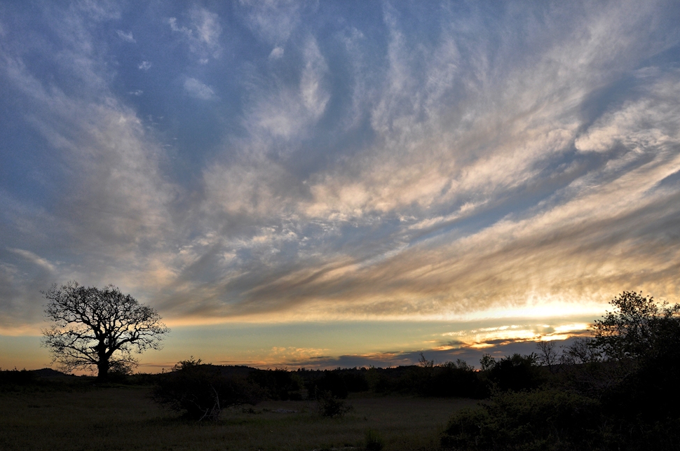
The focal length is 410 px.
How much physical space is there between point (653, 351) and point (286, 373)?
2186 inches

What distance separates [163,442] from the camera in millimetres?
17110

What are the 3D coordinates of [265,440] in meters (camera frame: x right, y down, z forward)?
(-3.21, 9.23, 17.59)

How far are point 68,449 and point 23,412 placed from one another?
1577 cm

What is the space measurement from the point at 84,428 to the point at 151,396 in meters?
4.93

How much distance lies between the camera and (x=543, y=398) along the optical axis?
15820mm

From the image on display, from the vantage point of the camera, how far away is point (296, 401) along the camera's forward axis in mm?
51301

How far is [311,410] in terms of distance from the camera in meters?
32.6

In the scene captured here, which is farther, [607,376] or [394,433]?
[394,433]

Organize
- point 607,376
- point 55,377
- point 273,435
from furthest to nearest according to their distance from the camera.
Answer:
point 55,377, point 273,435, point 607,376

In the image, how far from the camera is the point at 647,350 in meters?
14.8

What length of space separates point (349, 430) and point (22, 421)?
1746 centimetres

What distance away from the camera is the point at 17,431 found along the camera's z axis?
18.8 m

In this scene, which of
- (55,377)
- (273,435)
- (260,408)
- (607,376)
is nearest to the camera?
(607,376)

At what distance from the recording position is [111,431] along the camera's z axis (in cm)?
1970

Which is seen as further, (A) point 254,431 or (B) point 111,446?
(A) point 254,431

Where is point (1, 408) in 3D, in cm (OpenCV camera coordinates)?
(-2266, 1226, 2728)

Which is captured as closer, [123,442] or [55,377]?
[123,442]

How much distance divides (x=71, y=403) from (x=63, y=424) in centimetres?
1382

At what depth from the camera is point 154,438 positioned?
1771 cm

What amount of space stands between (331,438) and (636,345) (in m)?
12.7

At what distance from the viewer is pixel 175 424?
2264cm

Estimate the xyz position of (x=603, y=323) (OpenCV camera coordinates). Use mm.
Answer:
(11315, 4233, 17823)
